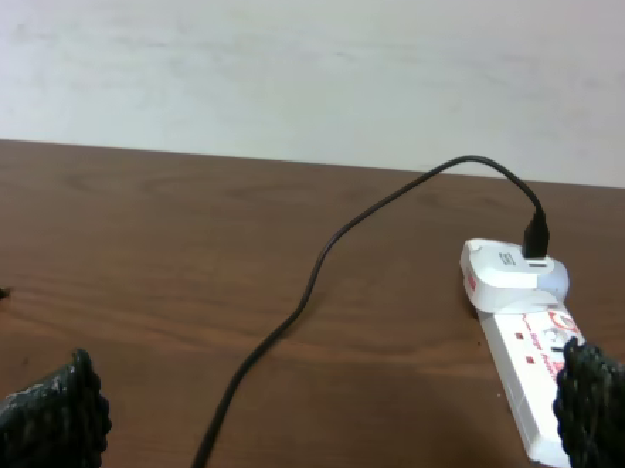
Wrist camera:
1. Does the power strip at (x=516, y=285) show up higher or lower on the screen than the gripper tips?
Higher
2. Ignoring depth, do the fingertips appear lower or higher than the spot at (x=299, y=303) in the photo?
Lower
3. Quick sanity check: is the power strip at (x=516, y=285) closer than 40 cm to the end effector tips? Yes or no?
Yes
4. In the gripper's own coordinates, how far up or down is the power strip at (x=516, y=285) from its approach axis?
Down by 9.8 cm
